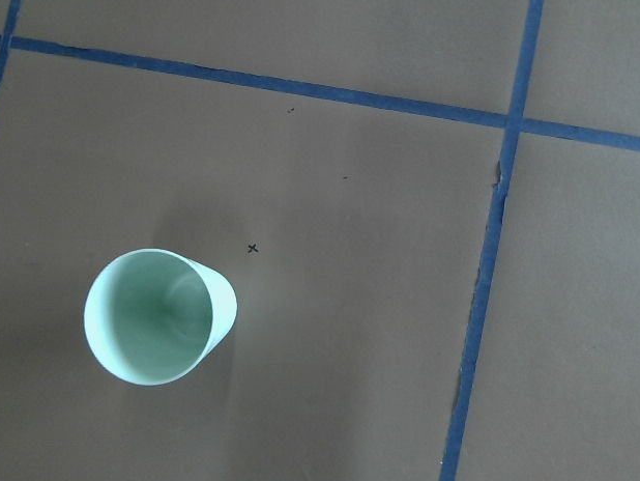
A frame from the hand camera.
What is the distance between the camera and the surface at (488, 255)? Tell me briefly.
Answer:
The surface at (488, 255) sits about 33.2 centimetres away.
From the camera, how far is the surface at (120, 202)? Tell me briefly.
Answer:
Estimated at 36.2 centimetres.
Please tell me the depth of the surface at (451, 78) as seen from the camera. Tell me briefly.
Answer:
Close to 34.4 centimetres.
Is the gap between the camera and the surface at (83, 418) smaller than 70 centimetres?
Answer:
yep
Estimate how far the surface at (495, 305) lies from the surface at (451, 78) in the physical scene. Tell me briefly.
Answer:
About 16.4 centimetres, straight-line.
Report the depth value at the surface at (61, 280). Tell me briefly.
Answer:
Somewhere near 36.2 centimetres.
Estimate the camera's range to the surface at (495, 305). Tell me briefly.
Answer:
That's 32.9 centimetres.
